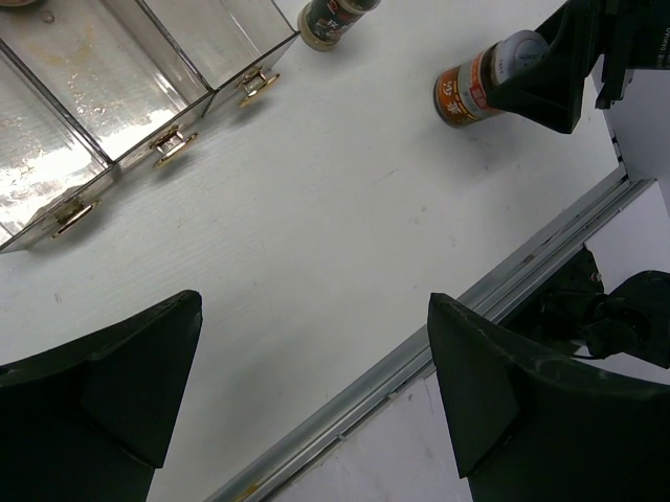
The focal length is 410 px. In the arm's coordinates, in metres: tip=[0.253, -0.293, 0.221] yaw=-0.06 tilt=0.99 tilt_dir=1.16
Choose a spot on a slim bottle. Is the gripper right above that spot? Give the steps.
Slim bottle: at (330, 16)
Where the gripper would land: (205, 278)
Gap right in the picture ≈ 0.084 m
Gap up in the picture ≈ 0.208 m
Picture right, in the arm's axes = (cos(yaw), sin(yaw)) = (cos(-0.06), sin(-0.06)) = (0.998, -0.060)
Picture up, in the arm's axes = (-sin(yaw), cos(yaw)) = (0.060, 0.998)
Move = gap right * picture right + gap up * picture up = 0.084 * (0.998, -0.060) + 0.208 * (0.060, 0.998) = (0.096, 0.203) m
Goal = tip + move = (0.253, -0.293) + (0.096, 0.203) = (0.349, -0.090) m
Distance to move = sqrt(0.096^2 + 0.203^2) = 0.225 m
Lined up (within 0.02 m)? 0.225 >= 0.02, so no
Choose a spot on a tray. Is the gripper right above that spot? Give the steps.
Tray: at (136, 84)
Where the gripper would land: (205, 278)
Gap right in the picture ≈ -0.053 m
Gap up in the picture ≈ 0.148 m
Picture right, in the arm's axes = (cos(yaw), sin(yaw)) = (cos(-0.06), sin(-0.06)) = (0.998, -0.060)
Picture up, in the arm's axes = (-sin(yaw), cos(yaw)) = (0.060, 0.998)
Move = gap right * picture right + gap up * picture up = -0.053 * (0.998, -0.060) + 0.148 * (0.060, 0.998) = (-0.044, 0.151) m
Goal = tip + move = (0.253, -0.293) + (-0.044, 0.151) = (0.209, -0.142) m
Distance to move = sqrt((-0.044)^2 + 0.151^2) = 0.157 m
Lined up (within 0.02 m)? 0.157 >= 0.02, so no
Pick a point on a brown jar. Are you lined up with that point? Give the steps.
Brown jar: at (471, 92)
Where the gripper would land: (205, 278)
Gap right in the picture ≈ 0.226 m
Gap up in the picture ≈ 0.170 m
Picture right, in the arm's axes = (cos(yaw), sin(yaw)) = (cos(-0.06), sin(-0.06)) = (0.998, -0.060)
Picture up, in the arm's axes = (-sin(yaw), cos(yaw)) = (0.060, 0.998)
Move = gap right * picture right + gap up * picture up = 0.226 * (0.998, -0.060) + 0.170 * (0.060, 0.998) = (0.236, 0.156) m
Goal = tip + move = (0.253, -0.293) + (0.236, 0.156) = (0.489, -0.137) m
Distance to move = sqrt(0.236^2 + 0.156^2) = 0.283 m
Lined up (within 0.02 m)? 0.283 >= 0.02, so no
